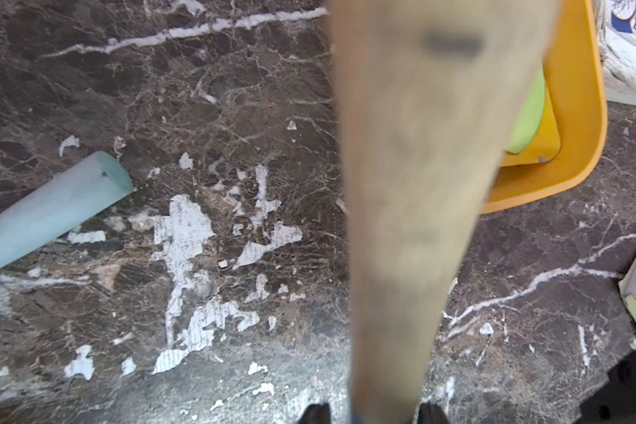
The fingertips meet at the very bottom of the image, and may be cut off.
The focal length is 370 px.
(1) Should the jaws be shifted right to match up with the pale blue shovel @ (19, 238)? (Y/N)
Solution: N.
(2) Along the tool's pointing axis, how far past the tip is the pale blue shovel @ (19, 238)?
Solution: 0.099 m.
